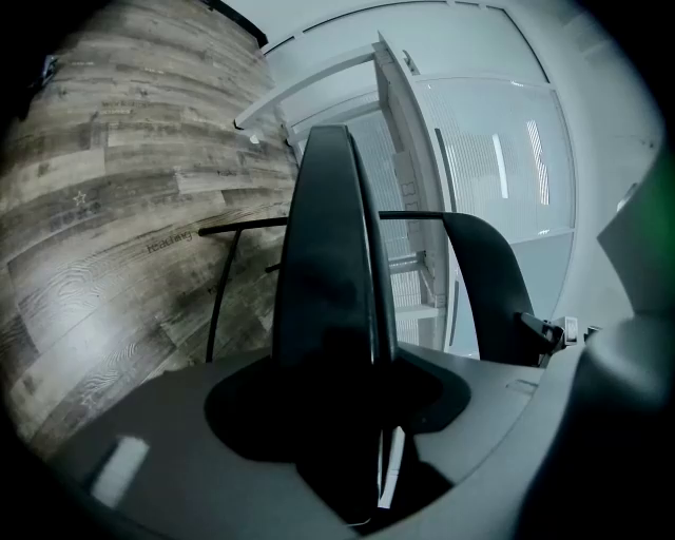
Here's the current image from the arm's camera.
Of point x=457, y=191 and point x=215, y=184, the one sitting further away is point x=457, y=191.
From where the picture was taken, point x=405, y=253 is about 111.3 centimetres away.
Point x=237, y=251 is at a depth of 55.1 centimetres.
The picture puts point x=291, y=190 at a depth of 94.7 centimetres.
